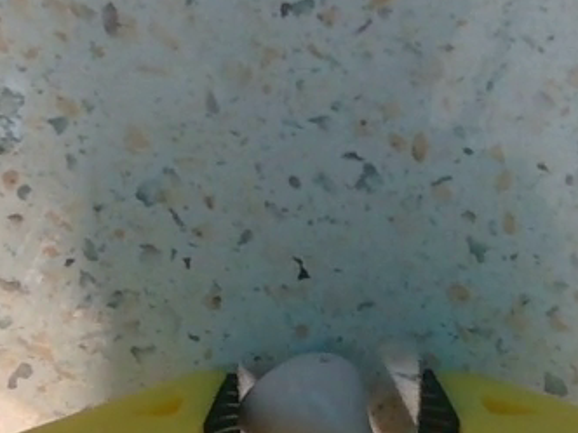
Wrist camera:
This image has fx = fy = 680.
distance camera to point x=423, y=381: 3.6 in.
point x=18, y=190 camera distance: 3.5 in.
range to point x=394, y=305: 3.6 in.
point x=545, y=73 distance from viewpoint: 3.1 in.
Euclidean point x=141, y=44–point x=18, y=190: 1.0 in.
